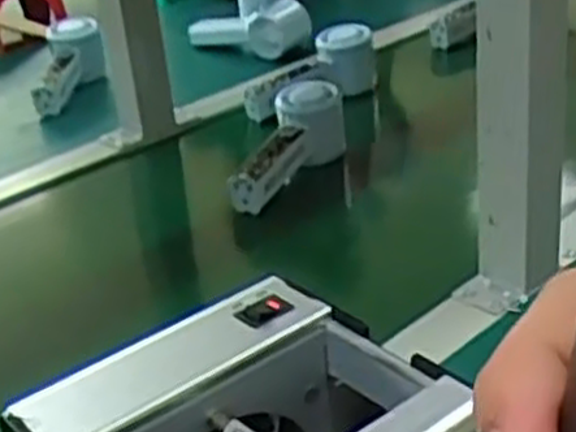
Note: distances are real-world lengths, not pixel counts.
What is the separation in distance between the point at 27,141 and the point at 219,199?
20.4cm

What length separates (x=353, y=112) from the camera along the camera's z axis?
1.02 metres

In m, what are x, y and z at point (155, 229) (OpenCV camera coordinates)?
(-0.127, 0.013, 0.949)

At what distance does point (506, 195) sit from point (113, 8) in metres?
0.47

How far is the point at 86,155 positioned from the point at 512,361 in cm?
83.7

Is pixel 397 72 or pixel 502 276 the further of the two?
pixel 397 72

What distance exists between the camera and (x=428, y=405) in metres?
0.33

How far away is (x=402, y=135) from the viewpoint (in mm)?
1184

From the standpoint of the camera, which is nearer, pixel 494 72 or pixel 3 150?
pixel 494 72

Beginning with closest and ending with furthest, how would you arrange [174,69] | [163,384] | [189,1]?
[163,384] → [174,69] → [189,1]

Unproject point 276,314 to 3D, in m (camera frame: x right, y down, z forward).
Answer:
(-0.005, 0.039, 0.388)

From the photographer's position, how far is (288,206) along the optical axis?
2.745ft

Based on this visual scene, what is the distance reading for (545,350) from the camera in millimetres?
143

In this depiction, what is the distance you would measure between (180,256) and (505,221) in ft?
1.32

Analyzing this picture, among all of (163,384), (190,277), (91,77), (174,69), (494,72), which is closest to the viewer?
(163,384)

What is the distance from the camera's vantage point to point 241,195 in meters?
0.81

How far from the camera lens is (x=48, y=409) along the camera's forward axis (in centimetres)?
34.9

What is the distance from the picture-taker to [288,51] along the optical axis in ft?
3.82

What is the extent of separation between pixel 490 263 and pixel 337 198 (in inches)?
9.83

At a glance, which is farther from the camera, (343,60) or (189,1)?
(189,1)

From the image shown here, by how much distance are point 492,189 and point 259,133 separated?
1.327ft

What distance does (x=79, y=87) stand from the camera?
1.13 metres

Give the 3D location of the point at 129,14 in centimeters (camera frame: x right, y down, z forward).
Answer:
(-14.9, -19.0, 93.7)
